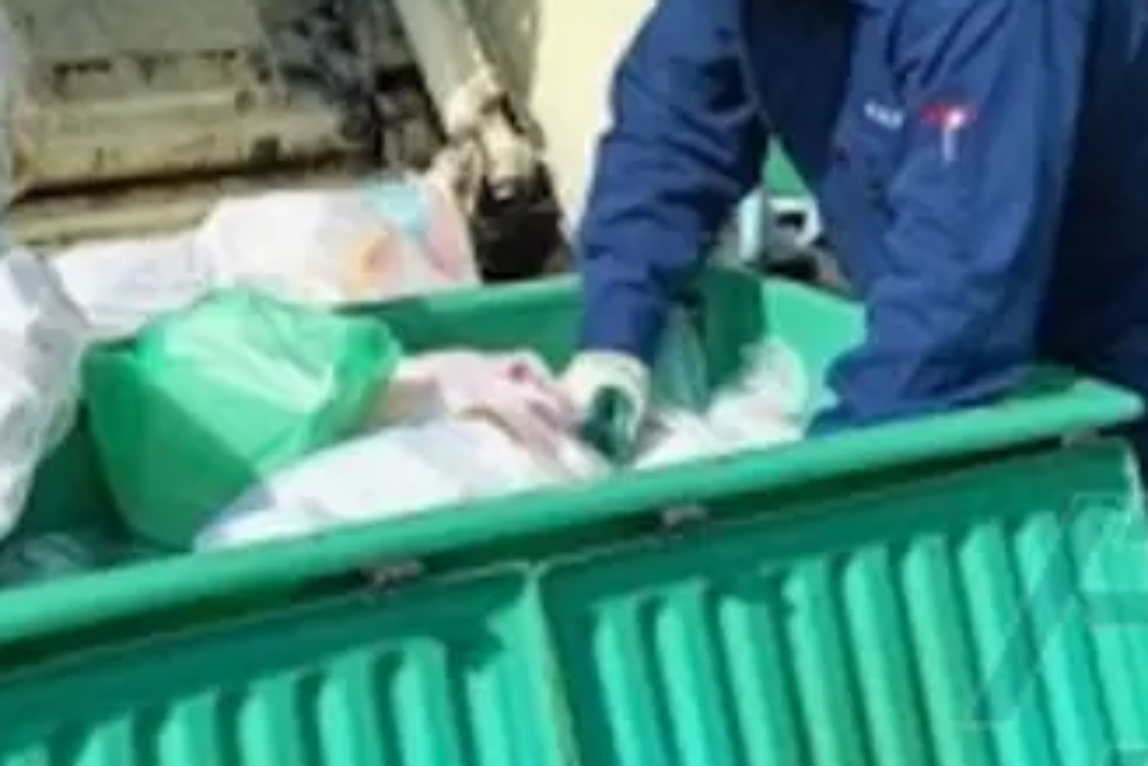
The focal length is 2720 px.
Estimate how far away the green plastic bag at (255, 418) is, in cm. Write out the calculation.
Endpoints: (113, 508), (386, 326)
Actual span ~ 33.4 cm
Span in pixels = sqrt((386 - 113)**2 + (508 - 326)**2) = 328 px
Depth = focal length * actual span / span in pixels = 2720 * 33.4 / 328 = 277.0 cm
